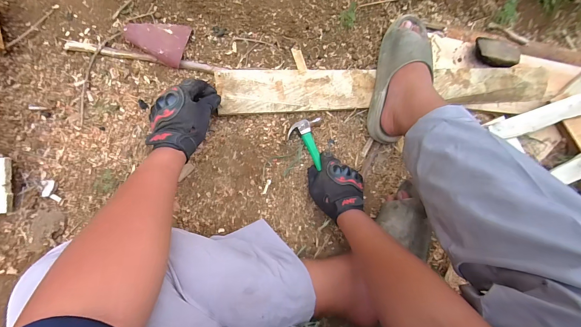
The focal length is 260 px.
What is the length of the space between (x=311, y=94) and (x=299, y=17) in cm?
17.1

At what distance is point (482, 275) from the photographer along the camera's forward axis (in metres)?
0.326

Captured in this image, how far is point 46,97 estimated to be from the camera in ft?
1.568

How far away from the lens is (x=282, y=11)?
0.567 m

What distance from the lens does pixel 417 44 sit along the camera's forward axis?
55.7 centimetres

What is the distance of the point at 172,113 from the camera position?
0.408 meters

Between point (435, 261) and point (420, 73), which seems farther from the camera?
point (435, 261)

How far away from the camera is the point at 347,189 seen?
0.505 m

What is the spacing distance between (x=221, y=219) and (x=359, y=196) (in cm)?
27.1

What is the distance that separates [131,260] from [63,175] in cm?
32.9

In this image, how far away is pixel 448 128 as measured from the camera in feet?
1.396

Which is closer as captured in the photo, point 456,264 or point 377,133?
point 456,264

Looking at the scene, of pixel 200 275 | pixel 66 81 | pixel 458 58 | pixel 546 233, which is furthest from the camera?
pixel 458 58

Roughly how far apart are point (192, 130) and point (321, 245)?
0.324 metres

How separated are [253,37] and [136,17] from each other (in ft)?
0.731

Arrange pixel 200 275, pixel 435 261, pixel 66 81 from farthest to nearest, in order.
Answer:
pixel 435 261
pixel 66 81
pixel 200 275

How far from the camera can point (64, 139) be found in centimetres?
48.0

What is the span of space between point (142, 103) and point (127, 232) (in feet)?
1.047

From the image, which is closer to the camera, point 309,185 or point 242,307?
point 242,307

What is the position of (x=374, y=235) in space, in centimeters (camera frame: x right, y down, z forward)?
(12.2, 10.6, 38.2)

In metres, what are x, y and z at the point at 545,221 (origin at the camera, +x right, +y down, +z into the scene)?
(0.268, 0.061, 0.275)

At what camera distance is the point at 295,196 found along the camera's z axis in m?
0.557

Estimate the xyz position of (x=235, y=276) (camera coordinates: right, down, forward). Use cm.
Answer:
(-7.6, 15.6, 36.1)
